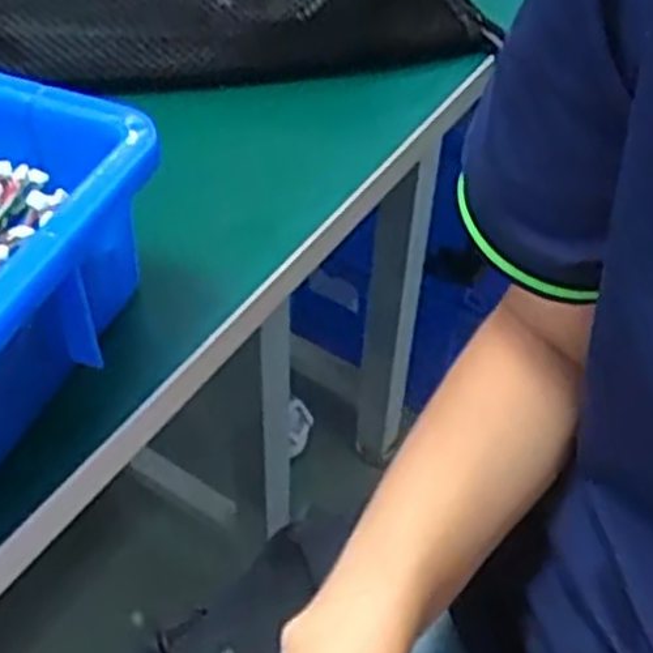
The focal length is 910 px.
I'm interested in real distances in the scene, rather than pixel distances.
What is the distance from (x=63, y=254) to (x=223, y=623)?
29.4 centimetres

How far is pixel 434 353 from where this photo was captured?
1.122 meters

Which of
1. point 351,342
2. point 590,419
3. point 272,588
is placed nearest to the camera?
point 590,419

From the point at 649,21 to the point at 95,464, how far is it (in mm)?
230

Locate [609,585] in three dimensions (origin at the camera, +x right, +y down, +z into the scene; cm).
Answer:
(11.9, 10.9, 38.9)

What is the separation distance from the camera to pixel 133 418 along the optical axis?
334 mm

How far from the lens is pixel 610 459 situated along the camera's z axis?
1.231ft

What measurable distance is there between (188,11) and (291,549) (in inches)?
11.83

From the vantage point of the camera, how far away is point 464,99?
482 millimetres

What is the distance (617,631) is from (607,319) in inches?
5.60

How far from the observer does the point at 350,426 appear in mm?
1114

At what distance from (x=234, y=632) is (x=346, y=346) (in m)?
0.574

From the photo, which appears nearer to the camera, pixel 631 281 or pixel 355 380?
pixel 631 281

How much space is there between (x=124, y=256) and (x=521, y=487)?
19.1cm

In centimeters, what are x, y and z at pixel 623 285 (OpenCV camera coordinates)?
(10.2, -1.4, 31.4)

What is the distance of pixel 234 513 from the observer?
977mm

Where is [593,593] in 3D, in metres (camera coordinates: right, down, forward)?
(0.114, 0.114, 0.398)

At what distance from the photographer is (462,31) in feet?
1.601

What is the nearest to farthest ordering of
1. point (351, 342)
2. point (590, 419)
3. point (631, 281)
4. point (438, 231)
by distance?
point (631, 281), point (590, 419), point (438, 231), point (351, 342)

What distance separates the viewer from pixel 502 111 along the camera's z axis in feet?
1.144

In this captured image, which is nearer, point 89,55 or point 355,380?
point 89,55

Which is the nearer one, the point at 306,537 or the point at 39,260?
the point at 39,260

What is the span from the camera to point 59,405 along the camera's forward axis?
331 mm
